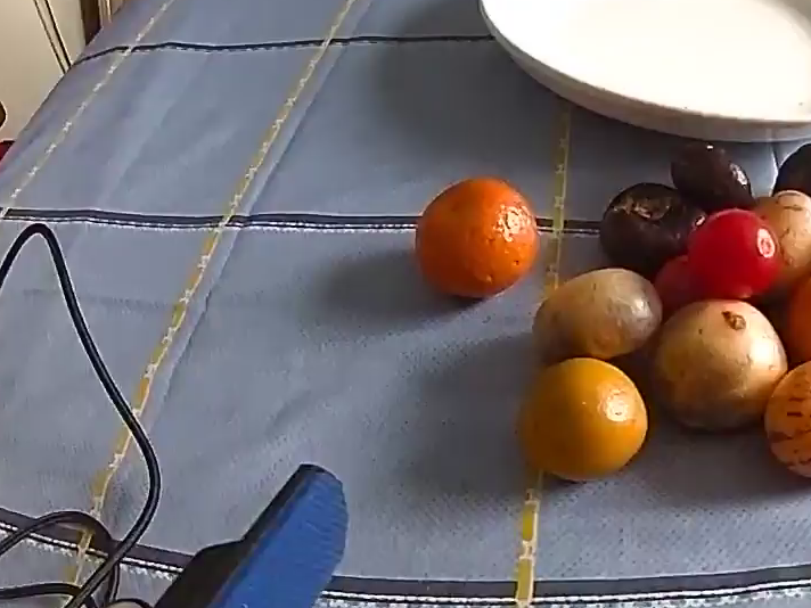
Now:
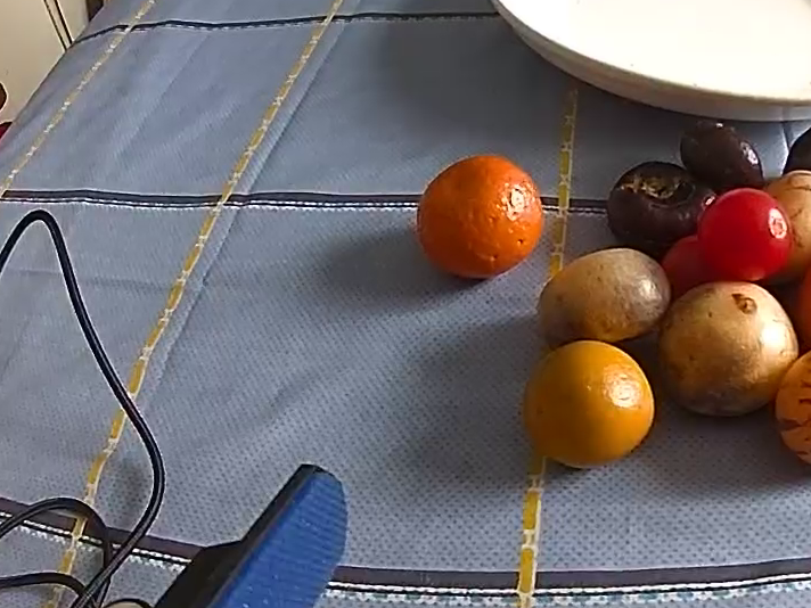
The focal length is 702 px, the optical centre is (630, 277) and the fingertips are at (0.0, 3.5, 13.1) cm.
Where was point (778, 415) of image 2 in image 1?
[767, 428]
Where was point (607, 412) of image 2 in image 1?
[601, 427]
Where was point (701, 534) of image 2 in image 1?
[693, 544]
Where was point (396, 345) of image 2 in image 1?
[395, 363]
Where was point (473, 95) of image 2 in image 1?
[468, 117]
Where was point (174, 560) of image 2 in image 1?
[178, 570]
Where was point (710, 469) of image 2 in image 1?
[701, 481]
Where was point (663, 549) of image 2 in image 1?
[656, 558]
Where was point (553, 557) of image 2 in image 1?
[549, 567]
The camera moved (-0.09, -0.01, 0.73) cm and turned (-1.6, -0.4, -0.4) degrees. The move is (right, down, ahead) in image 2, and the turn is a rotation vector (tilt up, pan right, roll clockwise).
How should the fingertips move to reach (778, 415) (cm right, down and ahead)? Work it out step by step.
Same point in image 1: (767, 428)
Lens distortion: small
Without the rotation = (767, 428) rotated by (1.6, 0.4, 0.4) degrees = (770, 409)
Parallax in x = 770 - 778 = -8 px, too small to triangulate
Depth ≈ 20.5 cm
Right of the camera = (x - centre x) * depth / focal length = (778 - 630) * 20.5 / 702 = 4.3 cm
Down from the camera = (y - centre y) * depth / focal length = (415 - 277) * 20.5 / 702 = 4.0 cm
From the fingertips = (right, down, depth) - fingertips = (4.3, 4.0, 20.5) - (0.0, 3.5, 13.1) = (4.3, 0.5, 7.4) cm
Between the fingers? no
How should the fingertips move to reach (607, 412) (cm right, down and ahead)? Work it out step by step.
Same point in image 1: (601, 427)
Lens distortion: small
Without the rotation = (601, 427) rotated by (1.6, 0.4, 0.4) degrees = (605, 406)
Parallax in y = 406 - 412 = -6 px, too small to triangulate
Depth ≈ 19.3 cm
Right of the camera = (x - centre x) * depth / focal length = (607 - 630) * 19.3 / 702 = -0.6 cm
Down from the camera = (y - centre y) * depth / focal length = (412 - 277) * 19.3 / 702 = 3.7 cm
From the fingertips = (right, down, depth) - fingertips = (-0.6, 3.7, 19.3) - (0.0, 3.5, 13.1) = (-0.6, 0.2, 6.2) cm
Between the fingers? no
